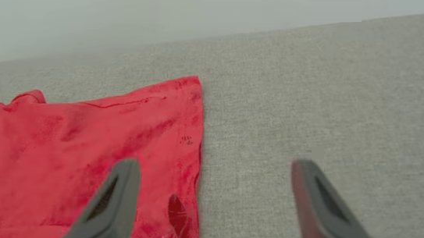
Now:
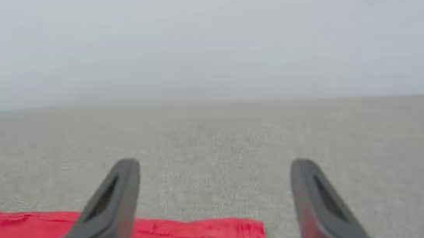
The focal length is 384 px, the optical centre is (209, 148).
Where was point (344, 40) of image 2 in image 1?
out of view
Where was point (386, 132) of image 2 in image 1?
[359, 52]
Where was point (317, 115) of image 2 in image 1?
[283, 41]
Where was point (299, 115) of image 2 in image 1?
[263, 43]
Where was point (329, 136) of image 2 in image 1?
[297, 61]
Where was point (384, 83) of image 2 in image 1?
[356, 16]
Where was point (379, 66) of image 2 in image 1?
out of view
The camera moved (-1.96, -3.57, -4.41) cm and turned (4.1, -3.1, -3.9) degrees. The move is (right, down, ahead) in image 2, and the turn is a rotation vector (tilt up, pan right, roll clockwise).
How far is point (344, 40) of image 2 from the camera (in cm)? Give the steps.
Match in image 1: out of view, so can't triangulate
Depth ≈ 59.3 cm
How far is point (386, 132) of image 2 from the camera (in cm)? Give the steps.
Match in image 1: (359, 52)
Lens distortion: small
Corrected for the turn = (359, 52) rotated by (-4.1, 3.1, 3.9) degrees = (386, 90)
Shift in y = 90 - 132 = -42 px
Pixels from centre = 90 - 148 = -58 px
Depth = (focal length · move down - pixels from centre · move ahead) / shift = (384 · (-3.57) - (-58) · (-4.41)) / (-42) = (-1370.88 - 255.78) / (-42) = -1626.66 / (-42) = 38.7 cm
